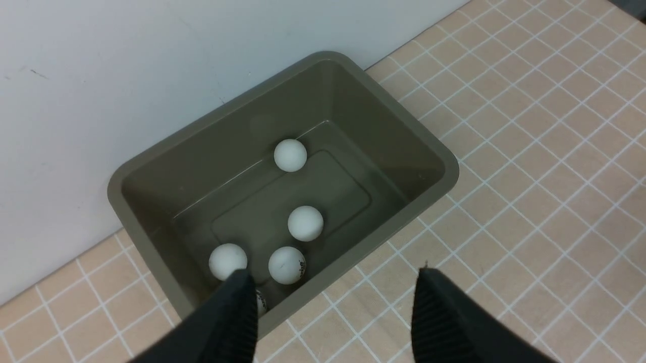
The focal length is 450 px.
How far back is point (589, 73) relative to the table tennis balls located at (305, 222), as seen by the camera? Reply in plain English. Point (589, 73) is 14.7 centimetres farther back.
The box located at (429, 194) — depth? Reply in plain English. Depth: 44.7 centimetres.
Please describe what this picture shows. A dark, open container holding several white balls rests on a tan tiled surface beside a pale wall, with the dark tips of a gripper visible at the bottom edge.
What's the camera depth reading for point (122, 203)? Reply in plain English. Approximately 44.6 centimetres.
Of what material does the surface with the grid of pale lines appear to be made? Apparently ceramic tile with grout.
